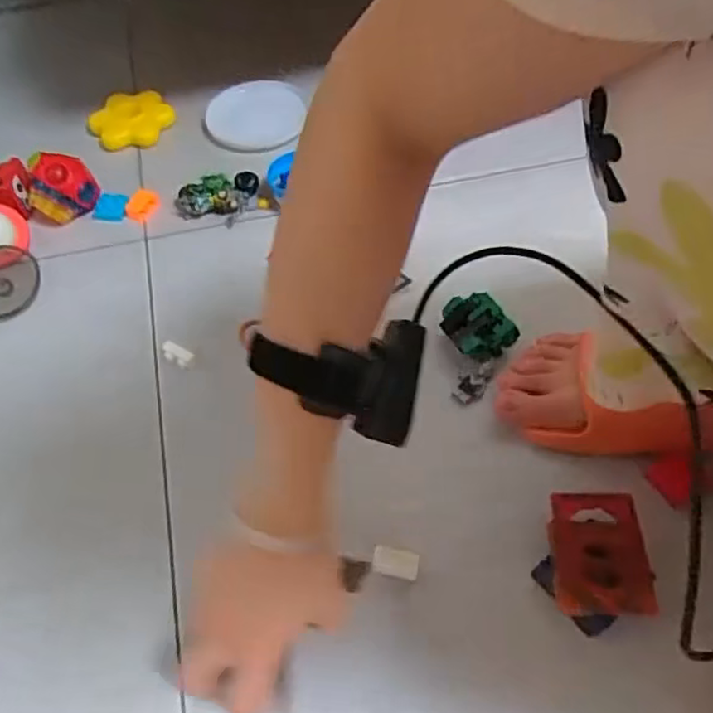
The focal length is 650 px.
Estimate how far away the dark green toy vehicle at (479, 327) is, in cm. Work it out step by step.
Edge pixels: (452, 297), (501, 356)
Real span: about 6.7 cm
Span in the image = sqrt((501 - 452)^2 + (356 - 297)^2) = 77 px
Depth = focal length * real span / span in the image = 650 * 6.7 / 77 = 56.6 cm
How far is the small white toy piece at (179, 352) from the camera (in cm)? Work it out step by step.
Edge pixels: (161, 346), (192, 361)
Real span: about 3.1 cm
Span in the image = sqrt((192 - 161)^2 + (361 - 346)^2) = 34 px
Depth = focal length * real span / span in the image = 650 * 3.1 / 34 = 59.3 cm
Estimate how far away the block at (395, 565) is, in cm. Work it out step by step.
Edge pixels: (372, 558), (418, 567)
Real span: about 3.4 cm
Span in the image = sqrt((418 - 372)^2 + (567 - 558)^2) = 47 px
Depth = focal length * real span / span in the image = 650 * 3.4 / 47 = 47.0 cm
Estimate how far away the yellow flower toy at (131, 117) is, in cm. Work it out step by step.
Edge pixels: (87, 125), (176, 116)
Real span: about 10.9 cm
Span in the image = sqrt((176 - 87)^2 + (125 - 116)^2) = 89 px
Depth = focal length * real span / span in the image = 650 * 10.9 / 89 = 79.6 cm
